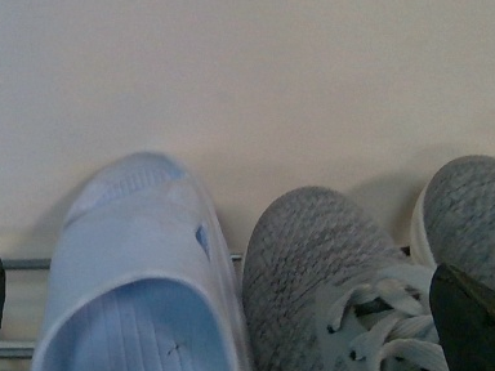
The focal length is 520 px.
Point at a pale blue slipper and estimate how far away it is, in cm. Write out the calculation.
Position in the image: (139, 323)
Edge pixels: (37, 347), (238, 300)
Size in pixels = √((238 − 37)² + (347 − 300)²) = 206 px
True size ≈ 9.0 cm
Distance = focal length × true size / size in pixels = 520 × 9.0 / 206 = 22.7 cm
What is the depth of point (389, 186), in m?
0.328
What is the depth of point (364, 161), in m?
0.315
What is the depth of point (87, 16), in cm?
25.3
